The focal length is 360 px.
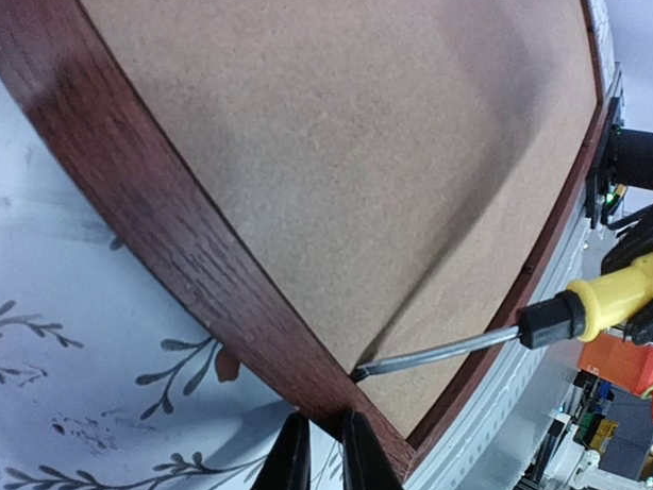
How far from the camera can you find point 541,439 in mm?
492

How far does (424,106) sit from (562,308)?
0.228ft

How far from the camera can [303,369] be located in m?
0.080

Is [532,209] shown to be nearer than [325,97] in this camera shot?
No

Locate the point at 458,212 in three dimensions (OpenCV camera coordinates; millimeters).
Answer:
(45, -11, 117)

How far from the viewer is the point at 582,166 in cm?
20.3

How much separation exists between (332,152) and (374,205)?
19mm

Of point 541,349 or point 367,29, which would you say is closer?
point 367,29

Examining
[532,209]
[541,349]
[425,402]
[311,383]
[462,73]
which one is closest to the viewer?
[311,383]

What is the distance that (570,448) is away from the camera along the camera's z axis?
25.72 inches

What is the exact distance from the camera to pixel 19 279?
0.050 metres

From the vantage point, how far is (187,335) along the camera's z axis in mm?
75

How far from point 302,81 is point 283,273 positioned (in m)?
0.042

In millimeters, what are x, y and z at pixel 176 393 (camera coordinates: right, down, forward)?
(-35, 35, 75)

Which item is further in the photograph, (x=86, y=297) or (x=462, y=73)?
(x=462, y=73)

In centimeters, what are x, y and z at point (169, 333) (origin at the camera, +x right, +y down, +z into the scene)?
(-3.4, 1.9, 7.2)

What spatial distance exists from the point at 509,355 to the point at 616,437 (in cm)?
312.6

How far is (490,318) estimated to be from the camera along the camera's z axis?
154 millimetres

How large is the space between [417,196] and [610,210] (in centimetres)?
36.0

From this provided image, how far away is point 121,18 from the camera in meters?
0.047

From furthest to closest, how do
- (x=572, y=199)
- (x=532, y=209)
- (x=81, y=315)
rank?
(x=572, y=199) > (x=532, y=209) > (x=81, y=315)

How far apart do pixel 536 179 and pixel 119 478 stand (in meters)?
0.204

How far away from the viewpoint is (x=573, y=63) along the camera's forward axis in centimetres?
17.9
